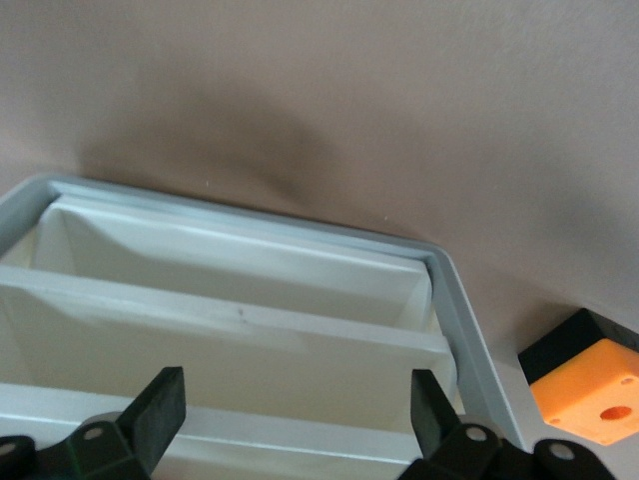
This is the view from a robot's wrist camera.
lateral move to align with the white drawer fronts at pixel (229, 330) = 1.6 in to the left.
